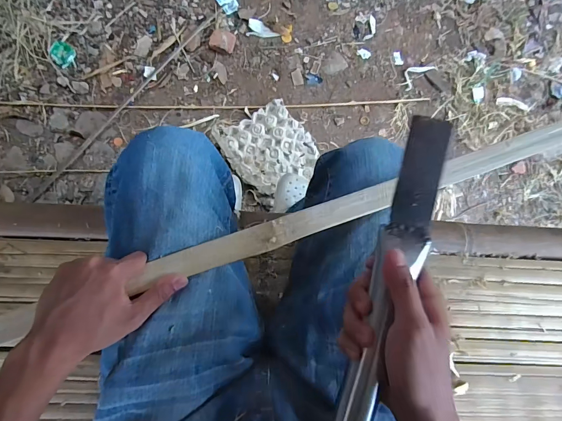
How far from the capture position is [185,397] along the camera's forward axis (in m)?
0.31

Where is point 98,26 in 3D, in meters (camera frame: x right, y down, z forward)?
(-0.615, -0.618, 1.107)

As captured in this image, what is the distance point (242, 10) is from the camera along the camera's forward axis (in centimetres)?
120.3

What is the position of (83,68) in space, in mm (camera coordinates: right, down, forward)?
(-655, -469, 1080)

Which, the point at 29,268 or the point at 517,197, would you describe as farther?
the point at 517,197

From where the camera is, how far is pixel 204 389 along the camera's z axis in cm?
32.4

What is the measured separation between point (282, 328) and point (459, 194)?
41.38 inches

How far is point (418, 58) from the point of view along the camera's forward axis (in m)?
1.29

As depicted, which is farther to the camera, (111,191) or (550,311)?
(550,311)

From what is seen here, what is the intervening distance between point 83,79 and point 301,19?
0.78 metres

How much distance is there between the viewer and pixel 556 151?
1.28 m

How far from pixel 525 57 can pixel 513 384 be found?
1.26m

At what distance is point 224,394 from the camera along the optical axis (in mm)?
329

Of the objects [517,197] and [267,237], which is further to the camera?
[517,197]

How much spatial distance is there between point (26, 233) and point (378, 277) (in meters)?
0.43

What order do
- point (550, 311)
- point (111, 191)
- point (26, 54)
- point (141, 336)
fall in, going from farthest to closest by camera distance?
point (26, 54) > point (550, 311) > point (111, 191) > point (141, 336)

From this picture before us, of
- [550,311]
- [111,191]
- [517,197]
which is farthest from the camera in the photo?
[517,197]

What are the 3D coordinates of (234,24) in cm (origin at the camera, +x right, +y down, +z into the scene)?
(-16.8, -64.8, 118.8)

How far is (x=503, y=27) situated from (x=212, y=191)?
1439 mm

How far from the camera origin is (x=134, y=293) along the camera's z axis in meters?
0.32

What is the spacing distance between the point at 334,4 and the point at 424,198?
1226 millimetres

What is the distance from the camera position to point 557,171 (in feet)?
4.19

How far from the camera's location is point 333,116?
1.22m
